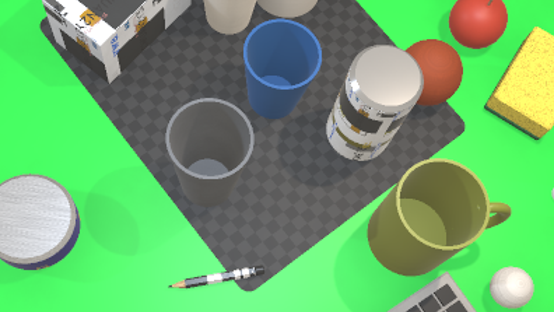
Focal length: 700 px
| the can at <30, 221> observed depth | 0.62 m |
| dist the cup at <209, 149> to the can at <30, 221> | 0.18 m |
| the cup at <209, 149> depth from viewpoint | 0.68 m |
| point <55, 94> depth from viewpoint | 0.71 m |
